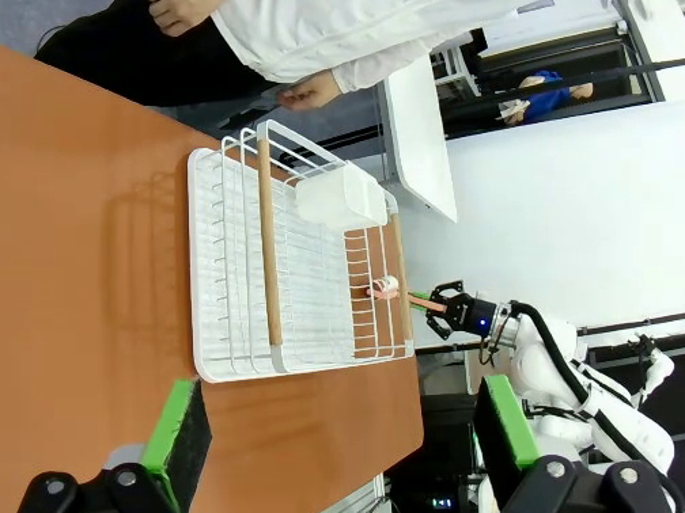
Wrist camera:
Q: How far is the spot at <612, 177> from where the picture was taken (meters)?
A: 2.19
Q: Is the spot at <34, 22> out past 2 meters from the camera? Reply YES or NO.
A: NO
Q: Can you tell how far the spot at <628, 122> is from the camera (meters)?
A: 2.14
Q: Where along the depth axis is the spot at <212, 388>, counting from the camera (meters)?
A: 0.60
